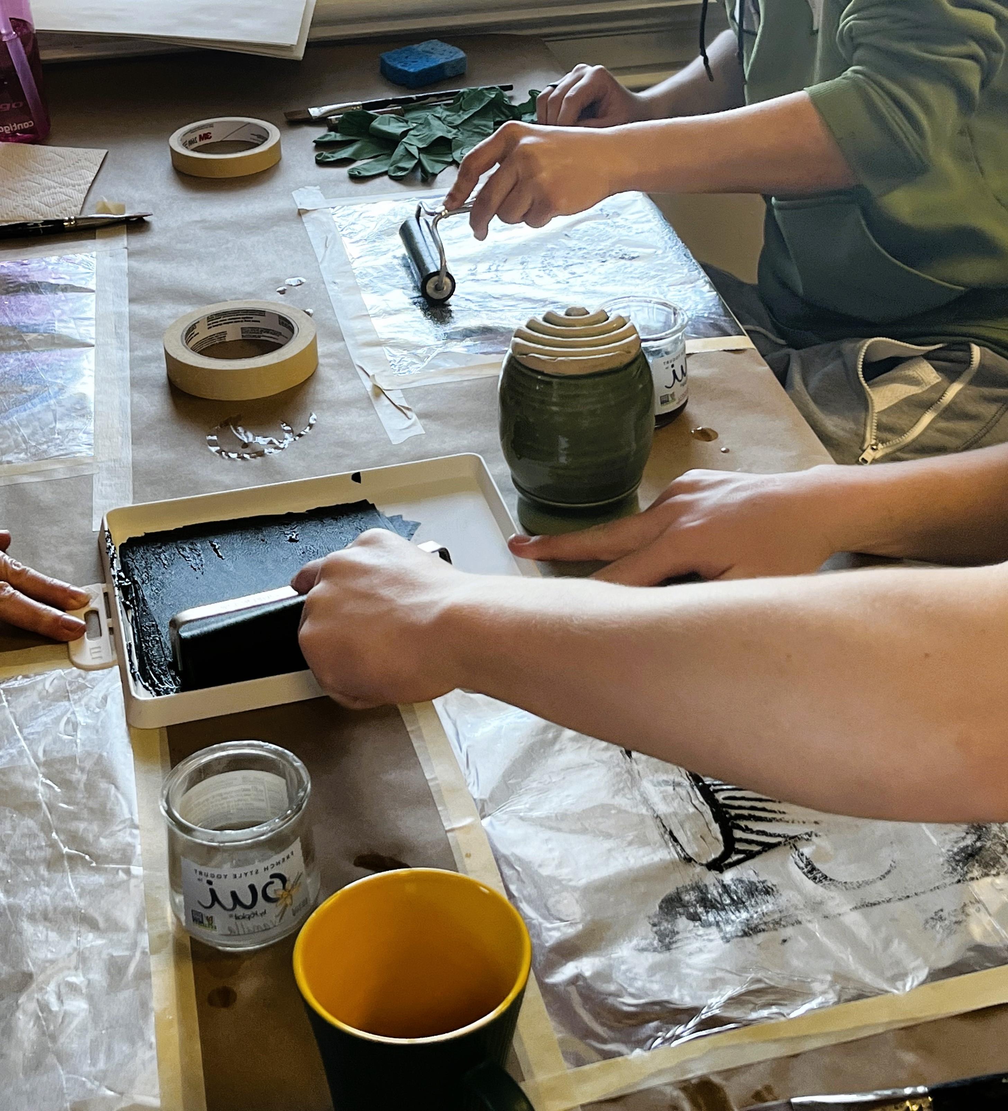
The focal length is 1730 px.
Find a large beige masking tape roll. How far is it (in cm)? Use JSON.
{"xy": [235, 337], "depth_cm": 120.3}
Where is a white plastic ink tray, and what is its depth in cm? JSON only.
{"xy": [396, 488], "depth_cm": 106.0}
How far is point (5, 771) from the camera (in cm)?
86.9
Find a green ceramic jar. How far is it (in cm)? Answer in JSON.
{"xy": [576, 418], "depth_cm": 96.4}
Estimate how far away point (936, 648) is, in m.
0.73
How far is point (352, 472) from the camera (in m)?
1.05
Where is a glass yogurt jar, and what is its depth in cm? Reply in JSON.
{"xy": [239, 843], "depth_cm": 76.9}
